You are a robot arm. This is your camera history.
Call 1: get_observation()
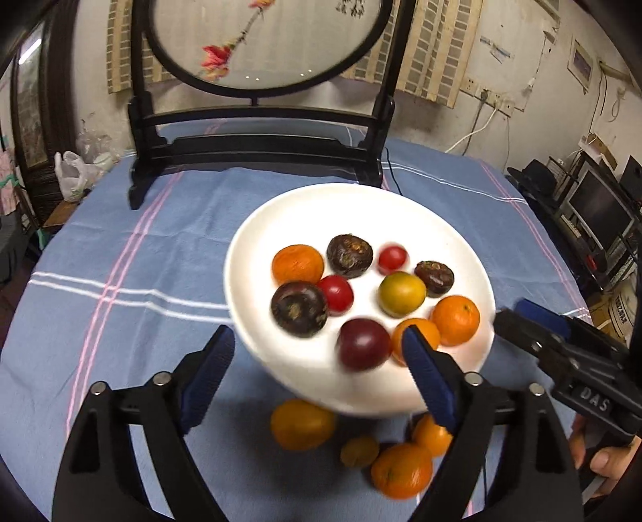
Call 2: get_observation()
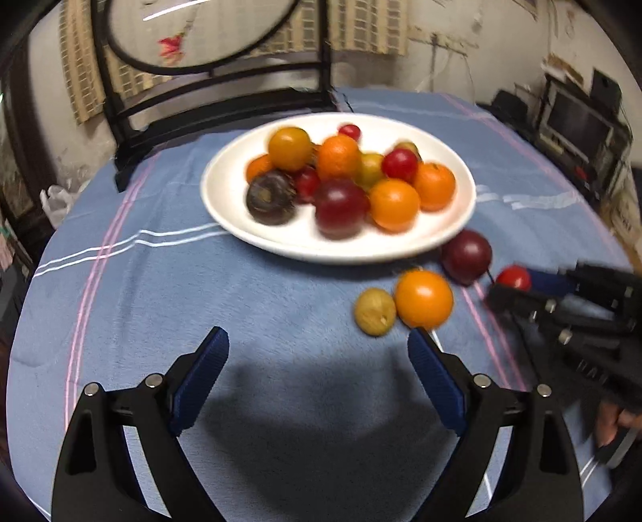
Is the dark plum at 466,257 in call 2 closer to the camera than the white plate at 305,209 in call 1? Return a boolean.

True

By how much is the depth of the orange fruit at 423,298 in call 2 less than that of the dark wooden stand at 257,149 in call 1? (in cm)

18.4 centimeters

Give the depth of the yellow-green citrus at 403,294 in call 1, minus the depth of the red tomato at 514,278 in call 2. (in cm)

6.2 centimeters

